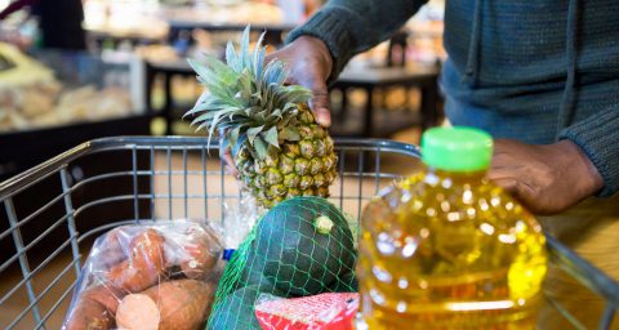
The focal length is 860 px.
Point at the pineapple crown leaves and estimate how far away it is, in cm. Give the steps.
Position in the image: (246, 98)
Endpoints: (209, 56), (281, 141)
Size in the image = sqrt((281 - 209)^2 + (141 - 56)^2) = 111 px
True size ≈ 12.4 cm
Distance from the camera = focal length * true size / size in the image = 860 * 12.4 / 111 = 96.1 cm
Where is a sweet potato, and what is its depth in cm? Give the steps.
Position in the image: (141, 263)
Endpoints: (121, 289), (161, 236)
Size in the image = sqrt((161 - 121)^2 + (289 - 236)^2) = 66 px
True size ≈ 6.5 cm
Distance from the camera = focal length * true size / size in the image = 860 * 6.5 / 66 = 84.7 cm
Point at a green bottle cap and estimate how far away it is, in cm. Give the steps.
Position in the image: (457, 148)
Endpoints: (422, 147), (491, 151)
Size in the image = sqrt((491 - 422)^2 + (151 - 147)^2) = 69 px
True size ≈ 4.9 cm
Distance from the camera = focal length * true size / size in the image = 860 * 4.9 / 69 = 61.1 cm
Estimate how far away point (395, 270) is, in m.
0.641
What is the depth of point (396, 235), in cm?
63.9
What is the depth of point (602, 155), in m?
0.781
